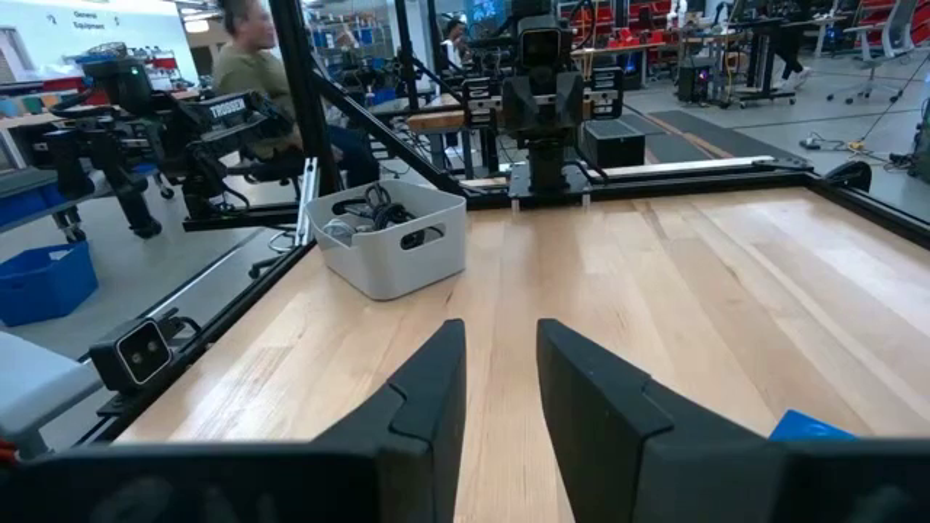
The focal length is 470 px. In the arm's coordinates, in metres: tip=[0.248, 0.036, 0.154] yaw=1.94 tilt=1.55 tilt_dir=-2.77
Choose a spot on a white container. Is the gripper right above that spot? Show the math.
White container: at (385, 270)
Spot straight below the gripper: below the picture
Gap right in the picture ≈ -0.108 m
Gap up in the picture ≈ 0.358 m
Picture right, in the arm's axes = (cos(yaw), sin(yaw)) = (cos(1.94), sin(1.94)) = (-0.361, 0.933)
Picture up, in the arm's axes = (-sin(yaw), cos(yaw)) = (-0.933, -0.361)
Move = gap right × picture right + gap up × picture up = -0.108 × (-0.361, 0.933) + 0.358 × (-0.933, -0.361) = (-0.295, -0.230) m
Goal = tip + move = (0.248, 0.036) + (-0.295, -0.230) = (-0.047, -0.194) m
Distance to move = √((-0.295)² + (-0.230)²) = 0.374 m
Lined up (within 0.02 m)? 0.374 ≥ 0.02, so no
